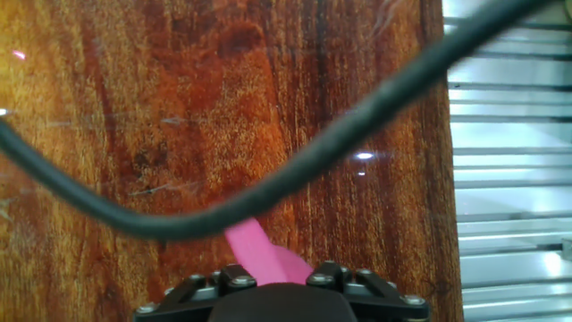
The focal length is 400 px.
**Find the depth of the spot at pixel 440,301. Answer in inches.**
18.4in

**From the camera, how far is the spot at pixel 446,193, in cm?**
47.6cm

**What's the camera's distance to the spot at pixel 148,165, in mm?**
422mm

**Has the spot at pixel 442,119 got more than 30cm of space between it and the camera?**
yes

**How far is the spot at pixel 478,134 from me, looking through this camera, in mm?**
488mm

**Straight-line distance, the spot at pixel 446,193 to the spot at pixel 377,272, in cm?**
12.3cm

